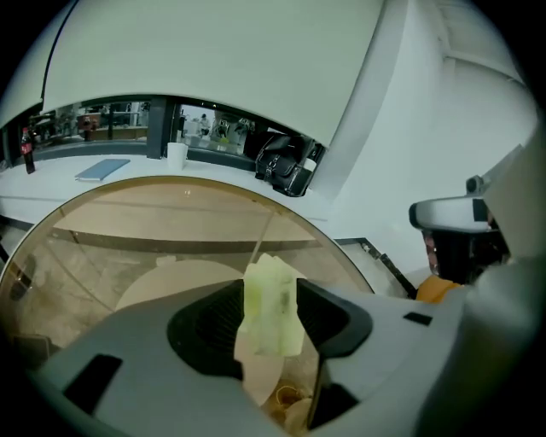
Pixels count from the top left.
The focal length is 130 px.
The range from the camera to the spot at pixel 261,167 is 61.9 centimetres.
As far as I can tell, the spot at pixel 339,136 is 64.6 centimetres from the camera.
distance from the spot at pixel 280,154 to the spot at pixel 356,244 is roughly 130.9 centimetres
Looking at the spot at pixel 290,101 and the spot at pixel 356,244, the camera sits closer to the spot at pixel 290,101.
